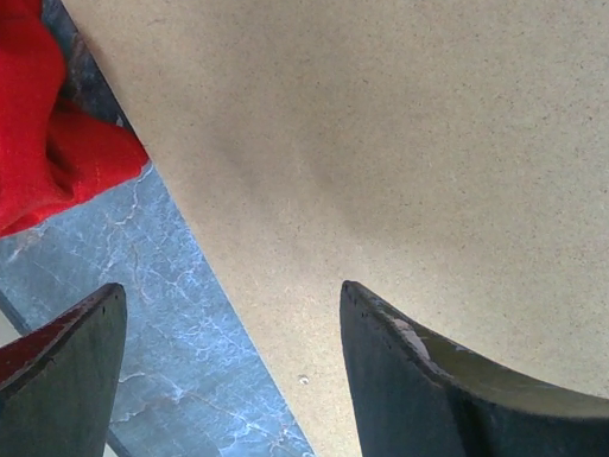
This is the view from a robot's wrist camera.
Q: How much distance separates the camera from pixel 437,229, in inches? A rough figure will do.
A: The depth is 7 inches.
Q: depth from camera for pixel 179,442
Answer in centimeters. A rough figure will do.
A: I'd estimate 25 centimeters.
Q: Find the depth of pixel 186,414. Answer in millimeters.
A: Looks like 243 millimeters.
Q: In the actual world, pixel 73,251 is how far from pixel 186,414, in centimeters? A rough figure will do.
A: ~10 centimeters
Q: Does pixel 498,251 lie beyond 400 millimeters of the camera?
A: no
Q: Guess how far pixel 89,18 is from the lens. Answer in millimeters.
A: I'd estimate 164 millimeters.
